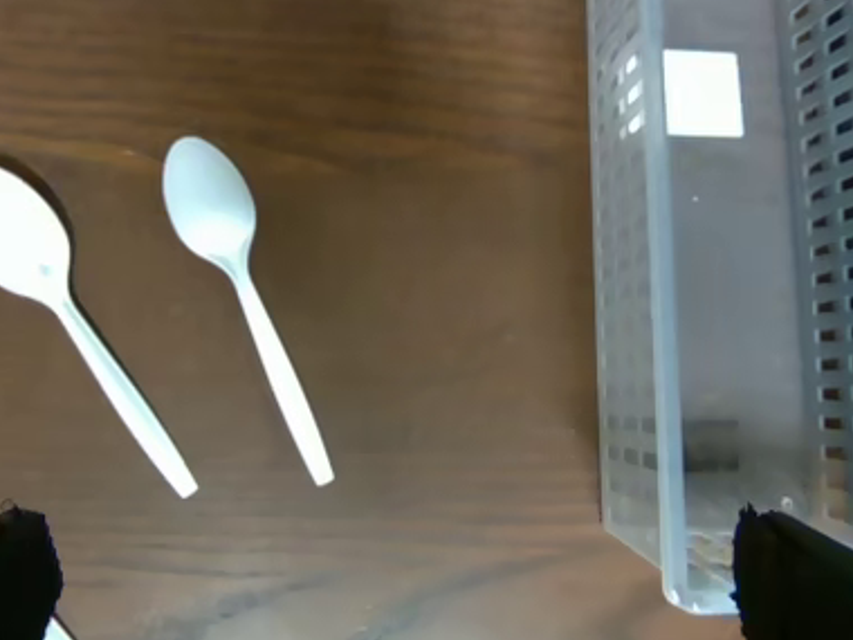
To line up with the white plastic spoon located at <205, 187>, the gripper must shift left.
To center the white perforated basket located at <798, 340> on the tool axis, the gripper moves 199 mm right and 103 mm down.
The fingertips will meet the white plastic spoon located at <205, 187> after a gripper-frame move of 82 mm left, 30 mm down and 246 mm forward.
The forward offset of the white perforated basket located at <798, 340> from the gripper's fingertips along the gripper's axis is 235 mm.
